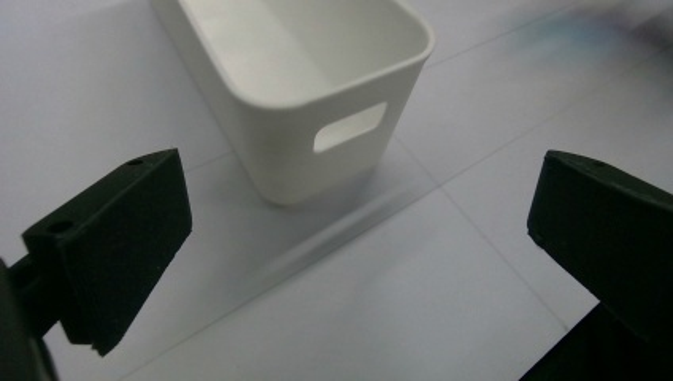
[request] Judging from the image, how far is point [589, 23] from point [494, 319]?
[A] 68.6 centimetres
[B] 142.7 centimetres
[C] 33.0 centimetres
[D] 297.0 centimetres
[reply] C
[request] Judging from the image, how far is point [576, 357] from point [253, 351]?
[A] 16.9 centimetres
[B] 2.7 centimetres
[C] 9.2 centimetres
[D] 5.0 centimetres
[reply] A
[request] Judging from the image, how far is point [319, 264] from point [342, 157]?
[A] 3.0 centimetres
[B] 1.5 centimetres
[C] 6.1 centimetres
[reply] C
